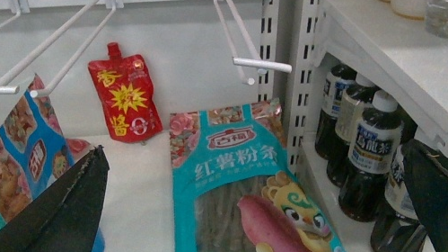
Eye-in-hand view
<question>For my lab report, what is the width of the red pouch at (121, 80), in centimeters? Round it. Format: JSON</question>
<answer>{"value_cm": 9}</answer>
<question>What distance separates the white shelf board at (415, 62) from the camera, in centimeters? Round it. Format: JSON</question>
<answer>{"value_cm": 36}</answer>
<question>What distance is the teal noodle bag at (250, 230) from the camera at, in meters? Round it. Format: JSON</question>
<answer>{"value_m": 0.42}</answer>
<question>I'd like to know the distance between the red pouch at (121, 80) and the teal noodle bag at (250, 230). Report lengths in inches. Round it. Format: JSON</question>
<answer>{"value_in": 12}</answer>
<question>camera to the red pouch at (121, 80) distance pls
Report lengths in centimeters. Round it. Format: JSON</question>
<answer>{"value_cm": 59}</answer>
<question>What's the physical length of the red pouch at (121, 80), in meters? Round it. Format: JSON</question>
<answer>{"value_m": 0.17}</answer>
